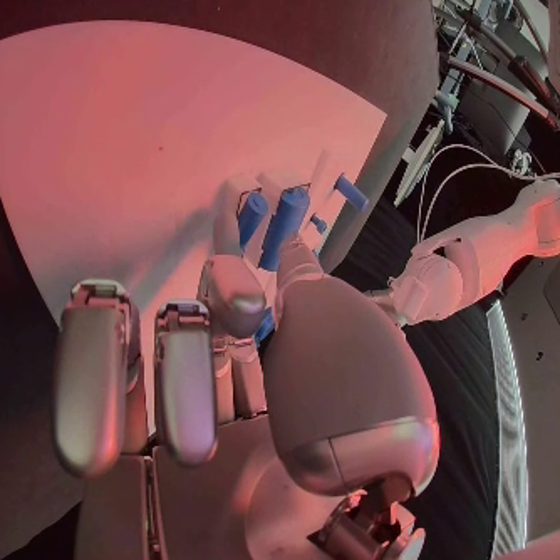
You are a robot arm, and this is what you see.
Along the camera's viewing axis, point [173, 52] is 65 mm out.
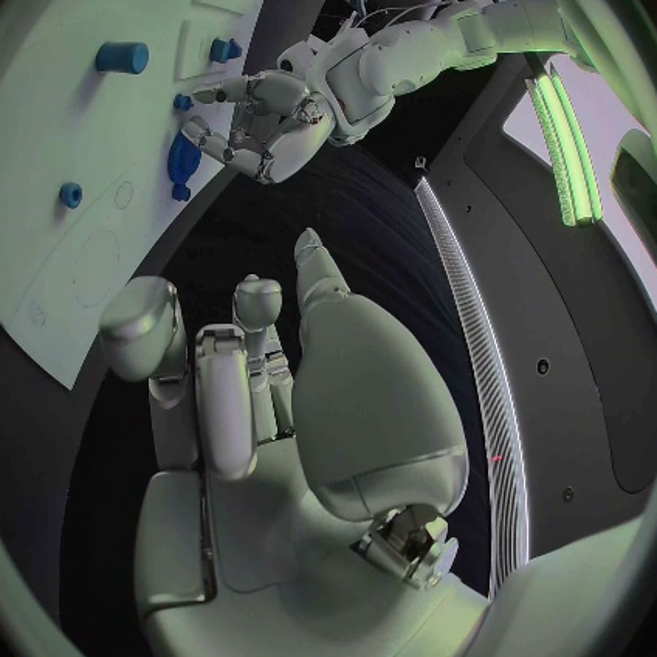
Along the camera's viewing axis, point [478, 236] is 1635 mm out.
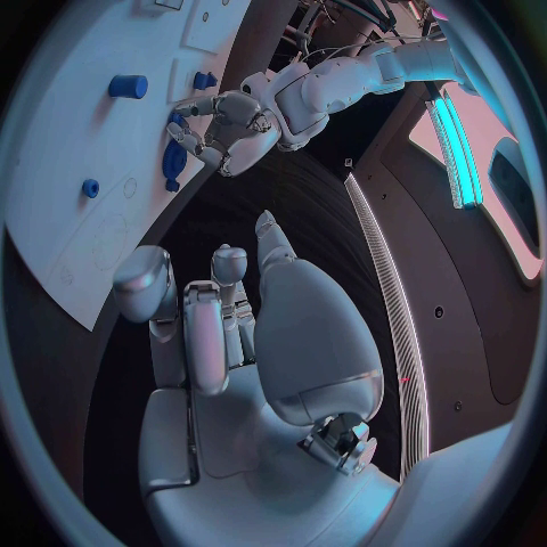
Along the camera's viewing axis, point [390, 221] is 1559 mm out.
